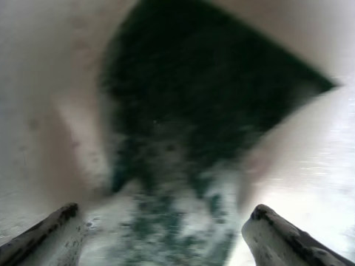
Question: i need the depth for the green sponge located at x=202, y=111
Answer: about 9.2cm

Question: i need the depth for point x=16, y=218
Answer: about 9.1cm

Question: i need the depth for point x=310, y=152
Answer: about 10.4cm

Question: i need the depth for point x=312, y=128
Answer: about 10.1cm

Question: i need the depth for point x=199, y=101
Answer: about 9.0cm

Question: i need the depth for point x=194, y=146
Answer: about 9.6cm

